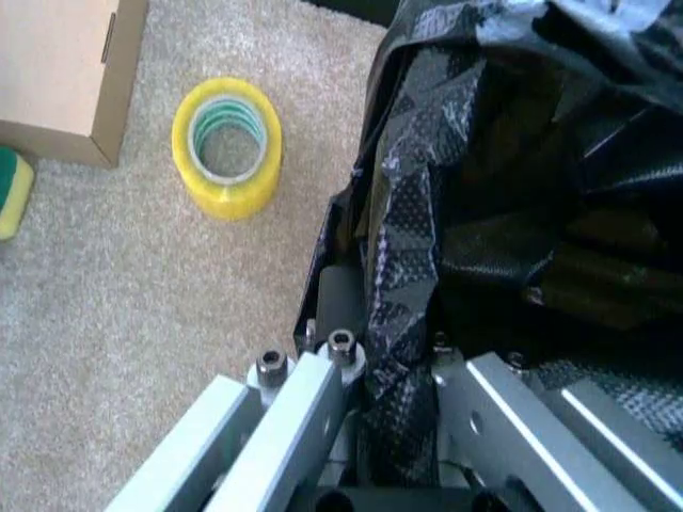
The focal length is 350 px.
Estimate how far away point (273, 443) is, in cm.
6.8
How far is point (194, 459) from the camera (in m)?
0.066
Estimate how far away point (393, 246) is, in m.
0.096
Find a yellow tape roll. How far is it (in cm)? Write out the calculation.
Position in the image: (219, 101)
Edges: (172, 148), (281, 148)
Size in pixels = 281 - 172 = 109 px
Actual size ≈ 12.1 cm
Distance = focal length * actual size / size in pixels = 350 * 12.1 / 109 = 38.9 cm
